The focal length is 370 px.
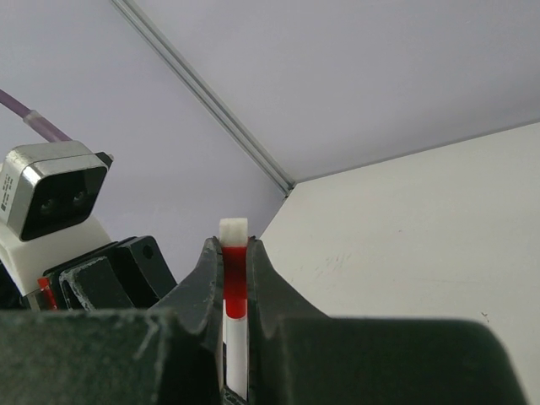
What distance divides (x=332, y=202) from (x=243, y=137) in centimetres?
29.2

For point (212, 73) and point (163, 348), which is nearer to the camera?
point (163, 348)

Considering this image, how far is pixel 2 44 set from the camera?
616 millimetres

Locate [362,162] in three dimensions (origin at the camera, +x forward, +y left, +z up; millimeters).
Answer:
(740, -181, 80)

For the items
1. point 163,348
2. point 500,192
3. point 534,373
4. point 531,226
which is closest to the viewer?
point 163,348

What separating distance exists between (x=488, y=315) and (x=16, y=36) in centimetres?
83.1

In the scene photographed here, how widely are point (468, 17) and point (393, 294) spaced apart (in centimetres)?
35.2

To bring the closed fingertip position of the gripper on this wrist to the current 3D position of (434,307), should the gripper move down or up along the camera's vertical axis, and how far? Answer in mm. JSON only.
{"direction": "down", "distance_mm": 89}

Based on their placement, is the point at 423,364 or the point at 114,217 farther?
the point at 114,217

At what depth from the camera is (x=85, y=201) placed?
0.182 m

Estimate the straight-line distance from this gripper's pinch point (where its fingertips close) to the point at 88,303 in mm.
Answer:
72

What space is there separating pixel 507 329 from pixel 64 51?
80.4 centimetres

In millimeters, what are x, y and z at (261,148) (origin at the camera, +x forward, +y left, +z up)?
(876, 23, 128)

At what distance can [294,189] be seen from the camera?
849 mm

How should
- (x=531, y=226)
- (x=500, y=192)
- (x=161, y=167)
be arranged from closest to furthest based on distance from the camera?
1. (x=531, y=226)
2. (x=500, y=192)
3. (x=161, y=167)

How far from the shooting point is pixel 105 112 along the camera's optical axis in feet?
2.319

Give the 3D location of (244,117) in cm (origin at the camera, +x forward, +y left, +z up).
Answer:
(83.0, 6.0, 19.3)

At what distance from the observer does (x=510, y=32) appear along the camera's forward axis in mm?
460

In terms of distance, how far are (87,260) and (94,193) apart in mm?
35

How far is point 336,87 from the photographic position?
0.643 m

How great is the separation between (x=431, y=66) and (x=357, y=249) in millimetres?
280

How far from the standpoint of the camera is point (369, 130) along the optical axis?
673mm

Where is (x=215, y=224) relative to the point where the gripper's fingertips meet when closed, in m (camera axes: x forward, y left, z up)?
(0.672, 0.111, -0.032)

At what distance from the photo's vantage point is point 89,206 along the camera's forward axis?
188 mm

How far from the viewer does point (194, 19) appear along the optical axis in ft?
2.290

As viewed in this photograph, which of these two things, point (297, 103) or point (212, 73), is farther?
point (212, 73)

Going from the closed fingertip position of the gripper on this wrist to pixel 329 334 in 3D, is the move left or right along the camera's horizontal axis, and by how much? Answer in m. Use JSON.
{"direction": "right", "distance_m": 0.019}
